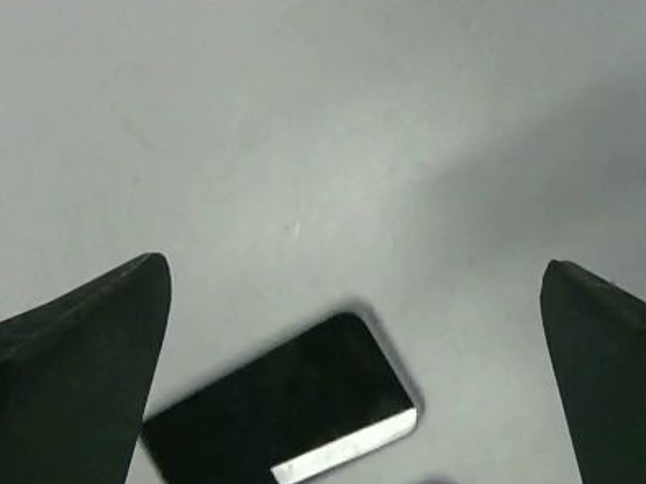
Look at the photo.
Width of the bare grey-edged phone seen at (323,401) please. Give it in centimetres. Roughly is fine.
About 7 cm.
